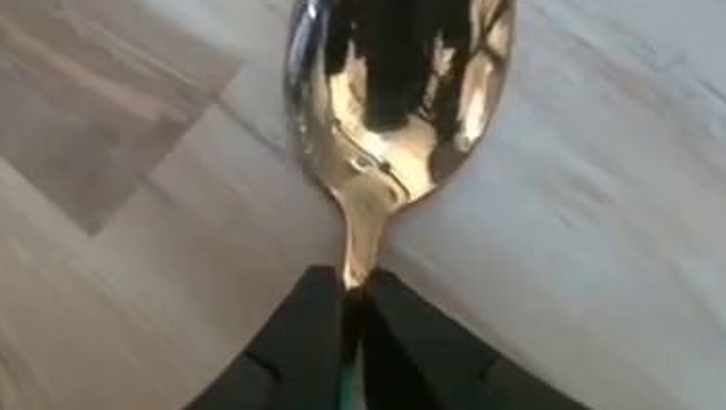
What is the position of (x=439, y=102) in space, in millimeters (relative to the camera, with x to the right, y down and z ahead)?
(11, -15, 102)

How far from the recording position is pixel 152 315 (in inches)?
4.09

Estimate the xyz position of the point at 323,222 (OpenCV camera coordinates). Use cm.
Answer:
(-0.6, 0.3, 10.5)

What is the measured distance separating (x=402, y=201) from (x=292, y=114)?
22 millimetres

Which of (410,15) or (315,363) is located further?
(410,15)

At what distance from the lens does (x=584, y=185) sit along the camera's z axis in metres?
0.11

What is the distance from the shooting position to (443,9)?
101mm

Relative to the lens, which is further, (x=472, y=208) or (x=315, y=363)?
(x=472, y=208)

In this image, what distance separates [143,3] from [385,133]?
4.5 centimetres

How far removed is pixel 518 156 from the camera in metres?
0.10

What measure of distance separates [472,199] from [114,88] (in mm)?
60

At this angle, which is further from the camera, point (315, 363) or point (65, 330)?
point (65, 330)

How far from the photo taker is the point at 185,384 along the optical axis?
4.08 inches

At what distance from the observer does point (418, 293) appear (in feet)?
0.34

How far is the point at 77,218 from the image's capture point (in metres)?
0.10

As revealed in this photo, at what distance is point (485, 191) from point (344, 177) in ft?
0.07

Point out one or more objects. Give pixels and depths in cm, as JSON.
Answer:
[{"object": "metal spoon", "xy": [408, 3], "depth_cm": 10.1}]

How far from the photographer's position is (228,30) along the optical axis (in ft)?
0.35
